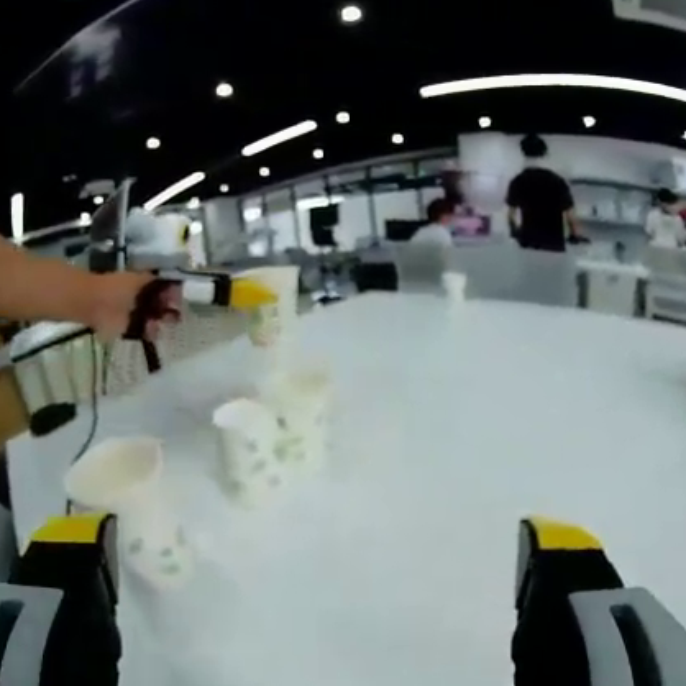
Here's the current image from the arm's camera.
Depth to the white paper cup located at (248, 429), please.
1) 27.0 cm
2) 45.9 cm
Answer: 1)
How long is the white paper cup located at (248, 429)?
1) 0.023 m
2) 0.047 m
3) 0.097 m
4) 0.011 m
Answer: 3)
